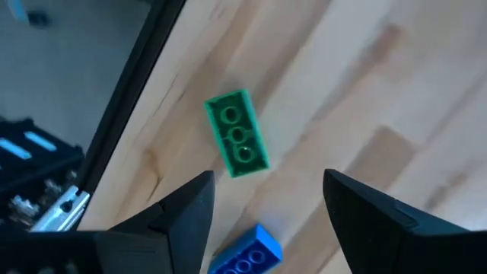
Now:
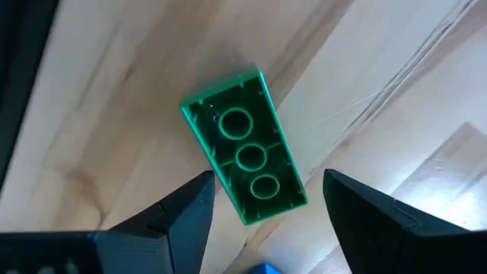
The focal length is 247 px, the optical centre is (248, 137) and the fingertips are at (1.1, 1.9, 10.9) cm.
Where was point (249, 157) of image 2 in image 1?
[235, 135]
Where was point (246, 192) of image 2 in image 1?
[233, 156]
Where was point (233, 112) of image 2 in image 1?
[229, 108]
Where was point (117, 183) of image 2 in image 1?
[170, 155]
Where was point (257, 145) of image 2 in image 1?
[240, 128]
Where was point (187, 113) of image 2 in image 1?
[207, 107]
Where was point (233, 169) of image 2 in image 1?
[228, 142]
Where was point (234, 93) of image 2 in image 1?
[231, 98]
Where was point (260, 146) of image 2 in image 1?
[241, 129]
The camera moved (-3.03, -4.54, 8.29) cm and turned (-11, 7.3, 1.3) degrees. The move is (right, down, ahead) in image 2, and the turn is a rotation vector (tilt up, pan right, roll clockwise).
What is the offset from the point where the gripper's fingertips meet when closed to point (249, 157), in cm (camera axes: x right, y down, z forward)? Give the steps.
Same point in image 1: (235, 135)
Lens distortion: small
Without the rotation = (235, 135) rotated by (11, -7.3, -1.3) degrees = (202, 87)
Parallax in y = 87 − 157 = -70 px
Pixels from centre = 87 − 137 = -50 px
Depth = (focal length × move down − pixels from centre × move ahead) ÷ parallax = (247 × (-4.54) − (-50) × 8.29) ÷ (-70) = (-1121.38 − (-414.5)) ÷ (-70) = -706.88 ÷ (-70) = 10.1 cm
Right of the camera = (x − centre x) × depth ÷ focal length = (249 − 248) × 10.1 ÷ 247 = 0.0 cm
Down from the camera = (y − centre y) × depth ÷ focal length = (157 − 137) × 10.1 ÷ 247 = 0.8 cm
From the fingertips = (right, down, depth) − fingertips = (0.0, 0.8, 10.1) − (1.1, 1.9, 10.9) = (-1.1, -1.1, -0.8) cm
Between the fingers? maybe
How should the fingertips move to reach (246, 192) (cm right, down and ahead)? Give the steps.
Same point in image 1: (233, 156)
Lens distortion: small
Without the rotation = (233, 156) rotated by (11, -7.3, -1.3) degrees = (201, 109)
Parallax in y = 109 − 192 = -83 px
Pixels from centre = 109 − 137 = -28 px
Depth = (focal length × move down − pixels from centre × move ahead) ÷ parallax = (247 × (-4.54) − (-28) × 8.29) ÷ (-83) = (-1121.38 − (-232.12)) ÷ (-83) = -889.26 ÷ (-83) = 10.7 cm
Right of the camera = (x − centre x) × depth ÷ focal length = (246 − 248) × 10.7 ÷ 247 = -0.1 cm
Down from the camera = (y − centre y) × depth ÷ focal length = (192 − 137) × 10.7 ÷ 247 = 2.4 cm
From the fingertips = (right, down, depth) − fingertips = (-0.1, 2.4, 10.7) − (1.1, 1.9, 10.9) = (-1.2, 0.5, -0.2) cm
Between the fingers? yes
